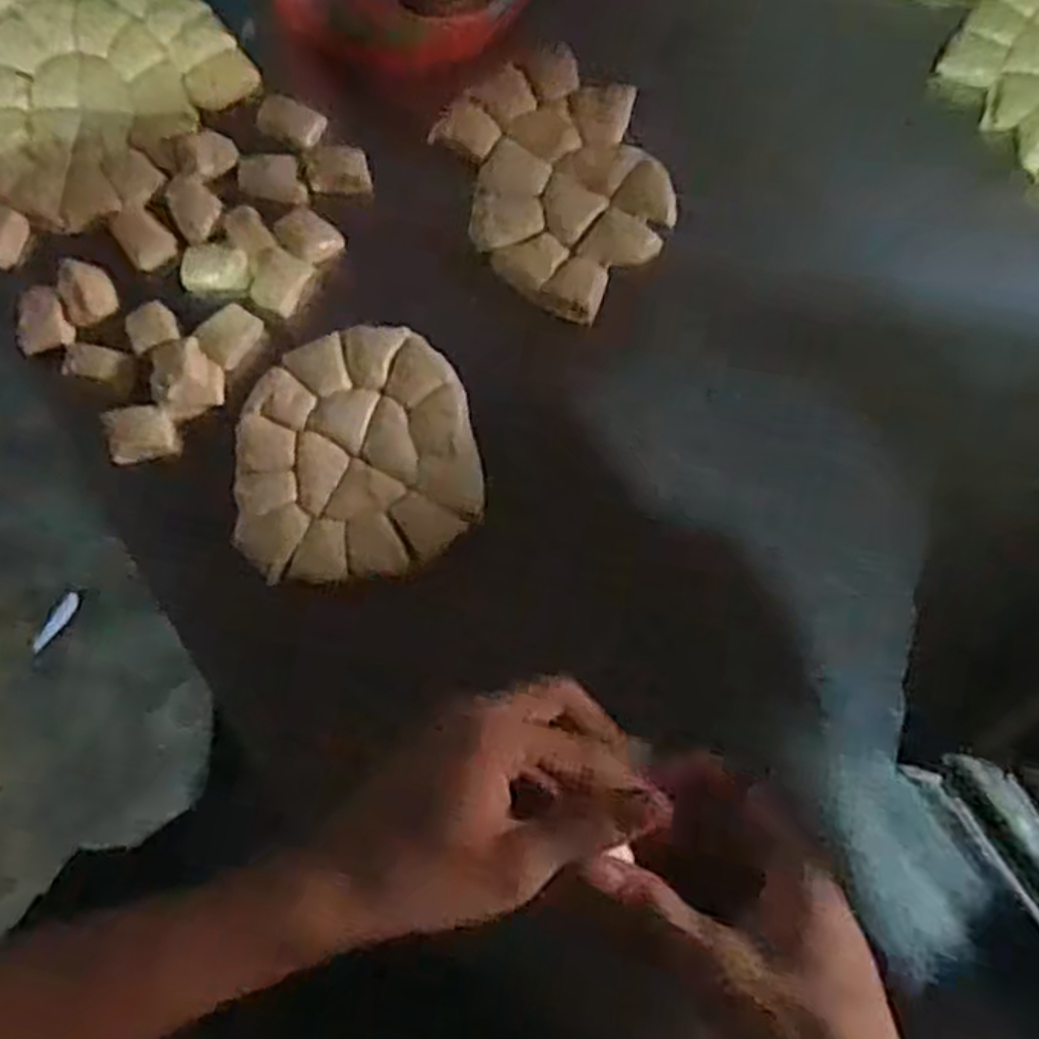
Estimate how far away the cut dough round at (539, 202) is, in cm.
63.8
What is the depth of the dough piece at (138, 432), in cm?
58.9
